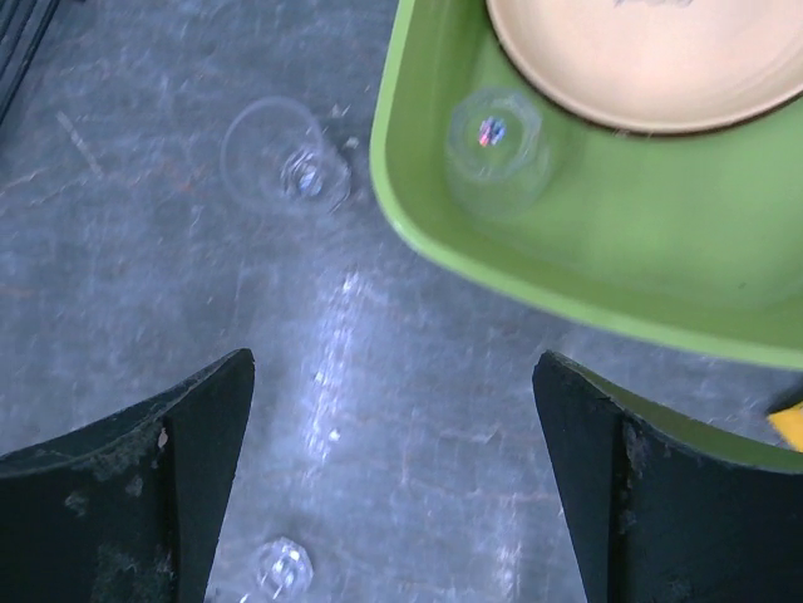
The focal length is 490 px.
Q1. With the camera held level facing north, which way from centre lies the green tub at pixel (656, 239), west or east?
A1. east

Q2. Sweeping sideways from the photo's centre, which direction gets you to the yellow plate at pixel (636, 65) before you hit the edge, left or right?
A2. right

